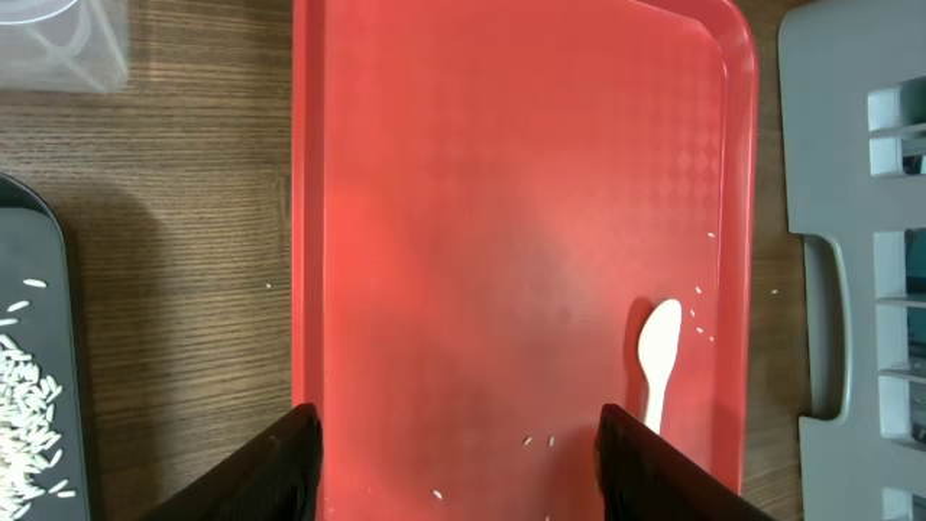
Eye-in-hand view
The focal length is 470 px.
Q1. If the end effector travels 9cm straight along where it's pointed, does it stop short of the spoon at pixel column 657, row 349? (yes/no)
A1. Yes

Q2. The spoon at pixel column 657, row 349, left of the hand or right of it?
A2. Right

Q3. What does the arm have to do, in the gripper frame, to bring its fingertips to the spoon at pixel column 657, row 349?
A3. Right by 12.2cm, down by 10.6cm and forward by 16.9cm

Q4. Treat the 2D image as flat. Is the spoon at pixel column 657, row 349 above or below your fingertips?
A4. Above

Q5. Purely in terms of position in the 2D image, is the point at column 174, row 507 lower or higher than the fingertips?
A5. Lower

